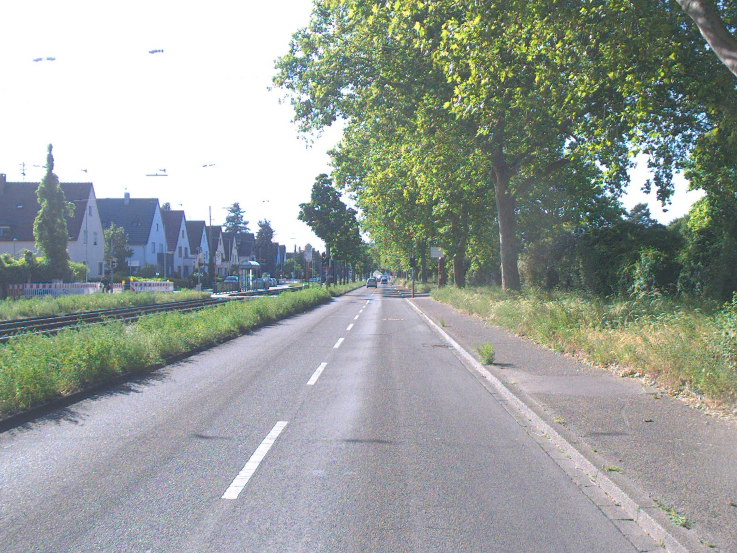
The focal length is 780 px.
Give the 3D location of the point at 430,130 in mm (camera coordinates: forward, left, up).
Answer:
(24079, -1903, 4300)

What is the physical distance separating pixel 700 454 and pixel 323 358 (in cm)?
984

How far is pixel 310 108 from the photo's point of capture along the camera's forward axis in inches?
1015

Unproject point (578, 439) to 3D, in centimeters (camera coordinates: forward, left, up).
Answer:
(733, -199, -147)

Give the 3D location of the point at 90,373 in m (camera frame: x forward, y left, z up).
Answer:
(10.89, 3.80, -1.27)

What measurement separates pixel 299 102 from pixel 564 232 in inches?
1017

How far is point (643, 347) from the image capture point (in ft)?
36.6

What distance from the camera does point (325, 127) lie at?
25.2 metres

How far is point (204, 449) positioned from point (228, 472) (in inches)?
44.0

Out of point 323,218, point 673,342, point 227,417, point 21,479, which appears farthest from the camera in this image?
point 323,218

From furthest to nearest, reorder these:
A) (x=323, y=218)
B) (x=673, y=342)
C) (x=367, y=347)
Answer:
1. (x=323, y=218)
2. (x=367, y=347)
3. (x=673, y=342)

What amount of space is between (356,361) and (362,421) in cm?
641

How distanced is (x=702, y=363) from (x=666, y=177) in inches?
655

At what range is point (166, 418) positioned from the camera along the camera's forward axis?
29.4ft

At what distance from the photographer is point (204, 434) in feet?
26.5

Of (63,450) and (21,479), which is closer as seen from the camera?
(21,479)

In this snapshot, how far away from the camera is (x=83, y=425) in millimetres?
8812

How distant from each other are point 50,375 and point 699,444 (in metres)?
7.24

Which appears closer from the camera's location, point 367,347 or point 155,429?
point 155,429

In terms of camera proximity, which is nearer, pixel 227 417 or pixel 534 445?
pixel 534 445

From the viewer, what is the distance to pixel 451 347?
18.7 meters

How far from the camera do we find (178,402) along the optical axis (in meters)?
10.2

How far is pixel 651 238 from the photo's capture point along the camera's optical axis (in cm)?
3240
